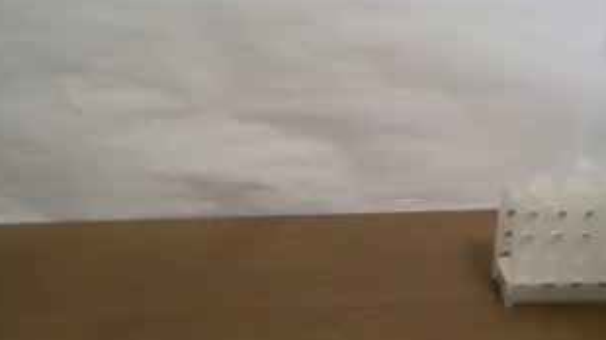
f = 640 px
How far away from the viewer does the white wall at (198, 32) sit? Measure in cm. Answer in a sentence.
The white wall at (198, 32) sits 59.6 cm from the camera.
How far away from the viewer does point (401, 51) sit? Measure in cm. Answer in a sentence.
Point (401, 51) sits 60.7 cm from the camera.
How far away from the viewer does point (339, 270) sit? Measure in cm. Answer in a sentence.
Point (339, 270) sits 56.0 cm from the camera.
